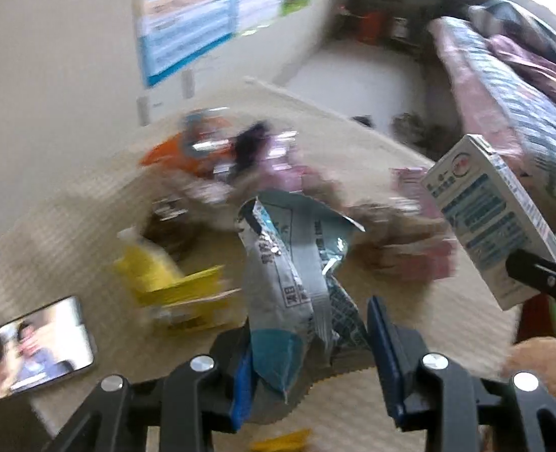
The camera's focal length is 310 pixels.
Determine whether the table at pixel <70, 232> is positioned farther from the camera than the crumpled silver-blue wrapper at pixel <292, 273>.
Yes.

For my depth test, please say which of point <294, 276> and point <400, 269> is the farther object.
point <400, 269>

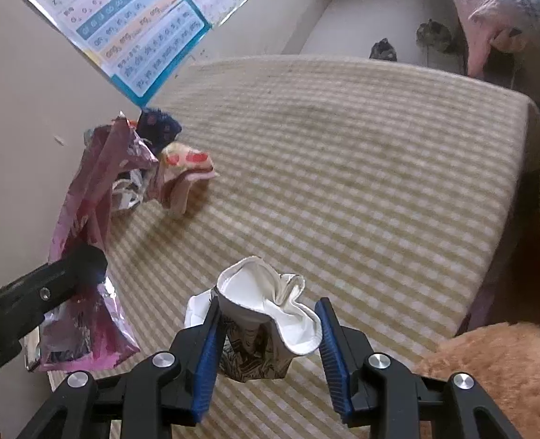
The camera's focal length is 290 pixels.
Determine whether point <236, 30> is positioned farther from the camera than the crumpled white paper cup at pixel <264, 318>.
Yes.

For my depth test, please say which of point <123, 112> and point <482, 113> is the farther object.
point <123, 112>

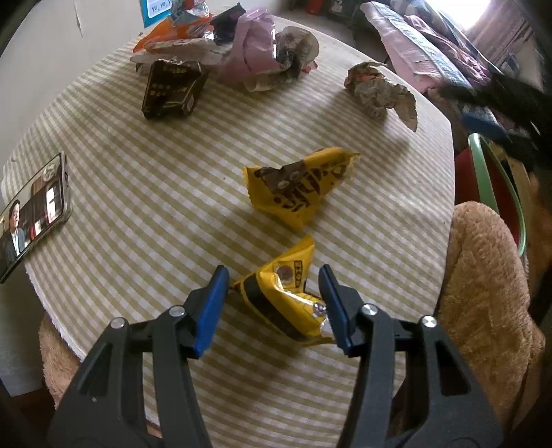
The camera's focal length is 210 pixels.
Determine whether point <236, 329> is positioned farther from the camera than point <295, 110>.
No.

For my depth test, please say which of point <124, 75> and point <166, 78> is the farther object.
point <124, 75>

